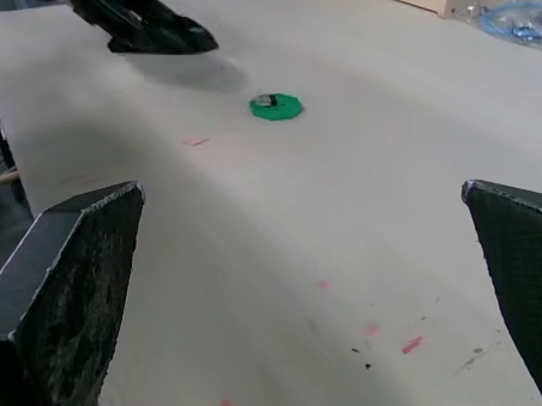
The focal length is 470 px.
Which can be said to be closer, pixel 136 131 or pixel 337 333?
pixel 337 333

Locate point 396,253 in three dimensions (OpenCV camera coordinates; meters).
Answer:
(0.073, 0.029, 0.278)

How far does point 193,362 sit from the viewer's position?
0.22 metres

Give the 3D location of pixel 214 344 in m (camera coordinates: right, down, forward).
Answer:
(-0.027, 0.067, 0.225)

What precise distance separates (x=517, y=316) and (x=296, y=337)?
15.4cm

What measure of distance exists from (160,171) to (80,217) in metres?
0.28

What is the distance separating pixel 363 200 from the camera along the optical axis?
316 millimetres

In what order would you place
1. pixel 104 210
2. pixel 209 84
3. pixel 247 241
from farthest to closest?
1. pixel 209 84
2. pixel 247 241
3. pixel 104 210

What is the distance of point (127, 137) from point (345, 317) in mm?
237

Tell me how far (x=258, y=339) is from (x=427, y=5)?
25.24 inches

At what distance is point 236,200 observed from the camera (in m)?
0.31

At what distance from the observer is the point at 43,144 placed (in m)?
0.37

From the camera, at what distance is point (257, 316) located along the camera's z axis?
239 millimetres

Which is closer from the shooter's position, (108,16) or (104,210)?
(104,210)

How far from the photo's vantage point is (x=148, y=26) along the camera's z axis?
1.440 feet

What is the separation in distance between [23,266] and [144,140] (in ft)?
1.07

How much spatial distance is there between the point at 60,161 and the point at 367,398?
0.898ft

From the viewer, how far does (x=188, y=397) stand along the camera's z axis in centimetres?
20.4

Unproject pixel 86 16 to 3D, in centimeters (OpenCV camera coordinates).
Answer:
(-18.2, -18.4, 43.7)

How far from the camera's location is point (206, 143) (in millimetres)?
374

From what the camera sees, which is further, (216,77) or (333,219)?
(216,77)

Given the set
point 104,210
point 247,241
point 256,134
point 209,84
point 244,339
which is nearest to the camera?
point 104,210

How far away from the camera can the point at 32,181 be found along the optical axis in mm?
328
